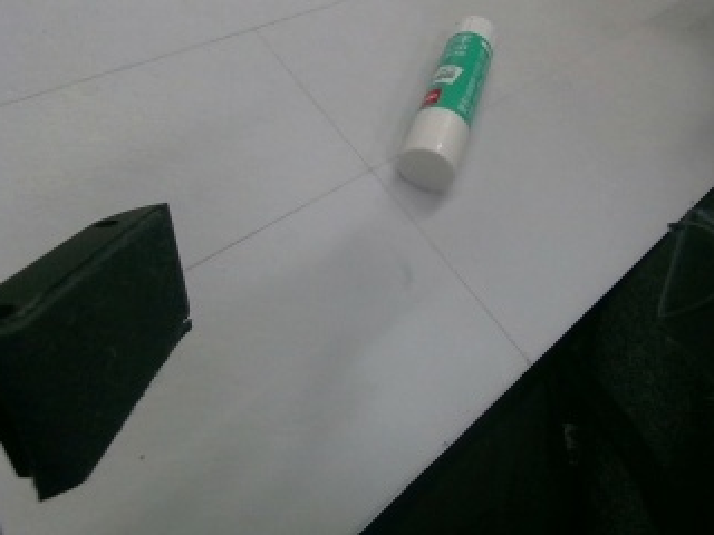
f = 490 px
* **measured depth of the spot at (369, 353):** 7.1 inches
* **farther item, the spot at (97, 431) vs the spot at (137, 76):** The spot at (137, 76)
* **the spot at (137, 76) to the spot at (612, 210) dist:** 9.0 inches
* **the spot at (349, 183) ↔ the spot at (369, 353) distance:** 2.9 inches
